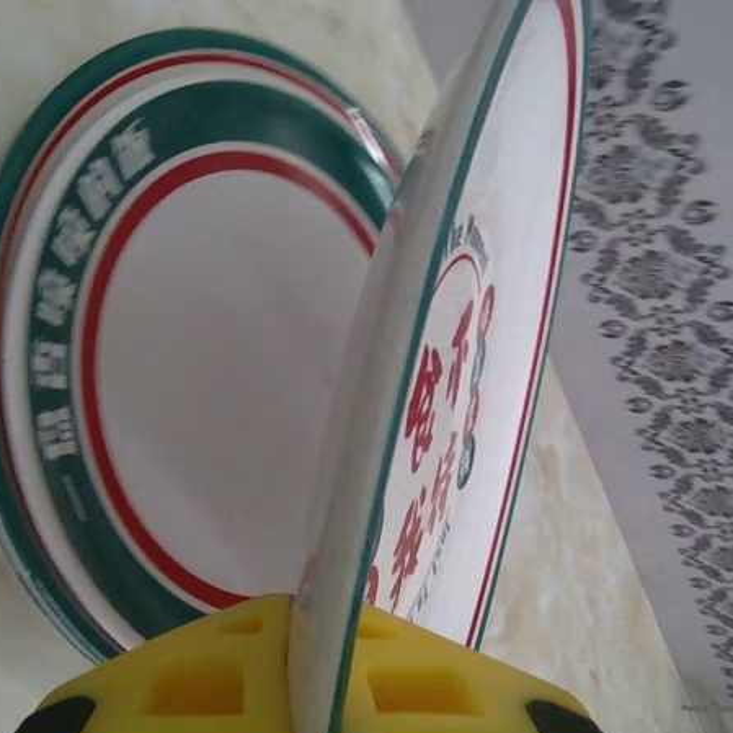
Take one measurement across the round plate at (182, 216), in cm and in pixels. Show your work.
Physical size ~ 16.6 cm
Edges: (85, 651), (221, 33)
Apparent size = sqrt((221 - 85)**2 + (651 - 33)**2) = 633 px
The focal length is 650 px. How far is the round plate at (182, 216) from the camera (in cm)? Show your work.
Depth = focal length * physical size / apparent size = 650 * 16.6 / 633 = 17.0 cm
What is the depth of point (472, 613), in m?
0.201
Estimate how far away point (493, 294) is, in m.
0.163
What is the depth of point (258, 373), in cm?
20.4
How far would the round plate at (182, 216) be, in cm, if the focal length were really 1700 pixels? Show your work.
Depth = focal length * physical size / apparent size = 1700 * 16.6 / 633 = 44.6 cm
